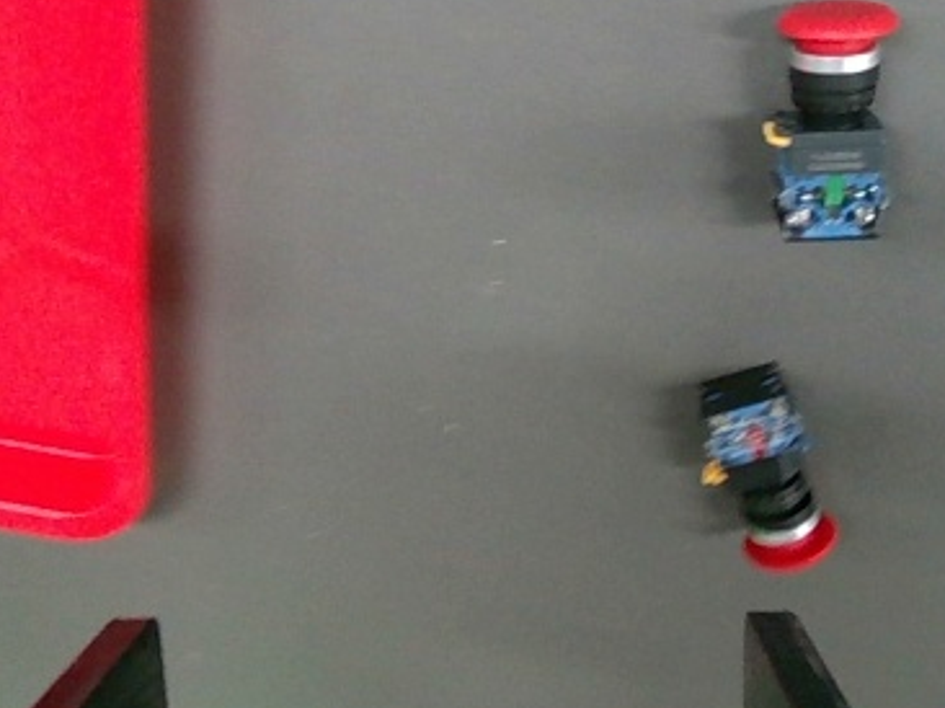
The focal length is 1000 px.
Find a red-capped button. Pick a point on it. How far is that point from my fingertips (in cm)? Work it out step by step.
Where the fingertips would meet: pixel (458, 681), depth ≈ 16.4 cm
Red-capped button: pixel (827, 27), depth ≈ 31.7 cm
Ahead = object depth - fingertip depth = 31.7 - 16.4 = 15.3 cm
Right of the fingertips ≈ 10.7 cm
Down from the fingertips ≈ -15.0 cm
Distance = sqrt(ahead^2 + right^2 + down^2) = sqrt(15.3^2 + 10.7^2 + (-15.0)^2) = 23.9 cm
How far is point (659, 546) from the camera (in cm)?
44.4
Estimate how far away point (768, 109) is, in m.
0.36
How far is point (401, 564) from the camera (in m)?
0.46
